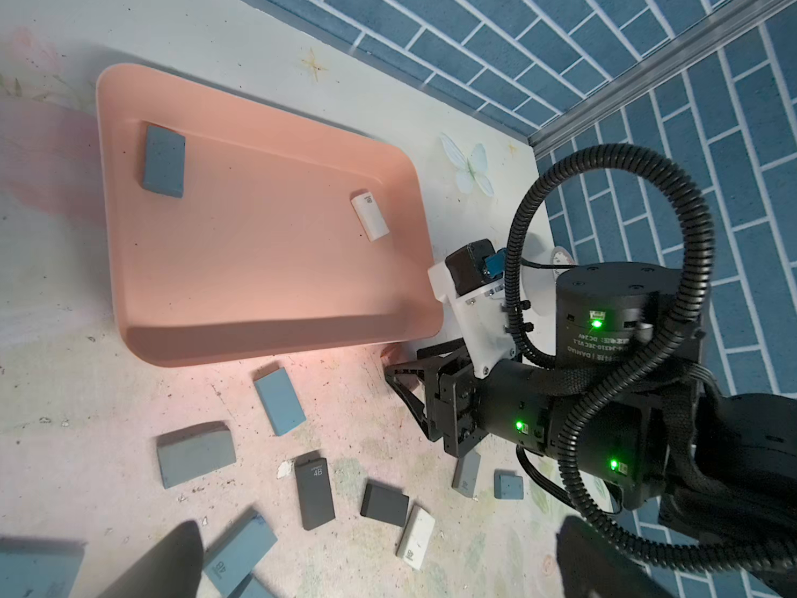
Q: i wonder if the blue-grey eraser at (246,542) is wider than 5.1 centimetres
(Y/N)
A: N
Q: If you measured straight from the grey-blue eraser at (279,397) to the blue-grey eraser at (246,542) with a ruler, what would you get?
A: About 9.3 centimetres apart.
